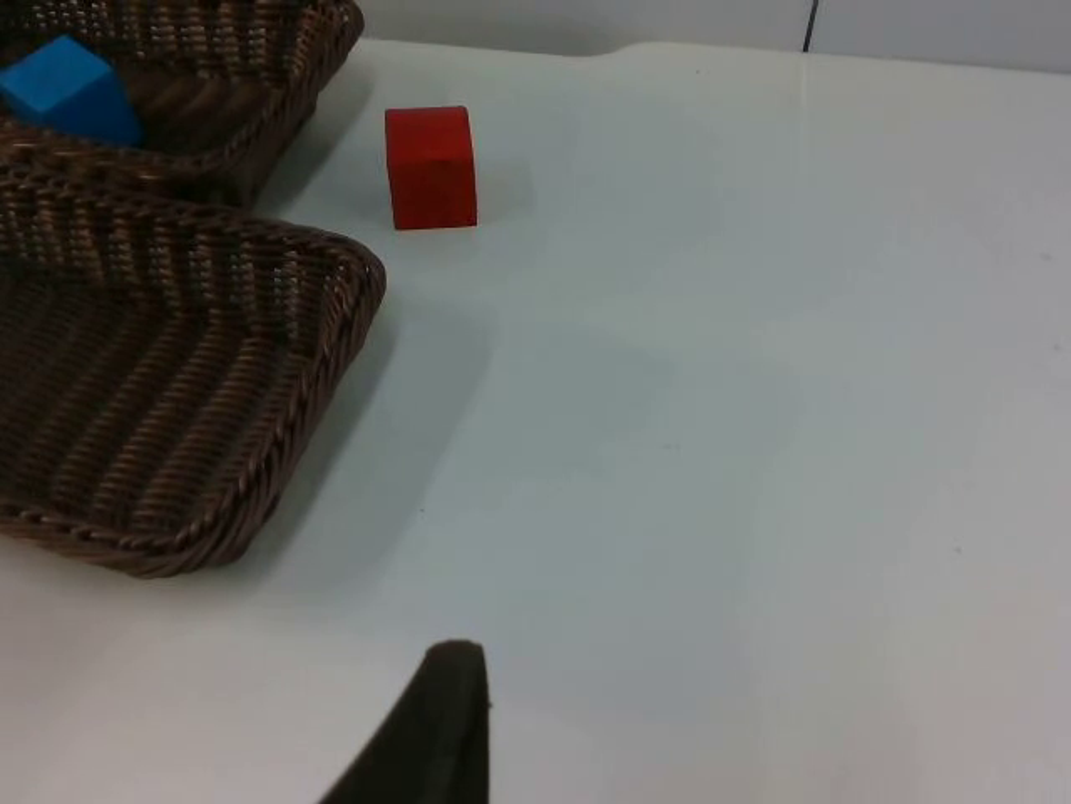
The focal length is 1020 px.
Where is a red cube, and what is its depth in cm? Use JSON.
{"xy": [432, 166], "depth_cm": 56.4}
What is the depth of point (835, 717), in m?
0.403
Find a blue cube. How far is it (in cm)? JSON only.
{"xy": [67, 91], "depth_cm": 56.8}
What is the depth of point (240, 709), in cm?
40.6
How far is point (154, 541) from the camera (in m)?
0.383
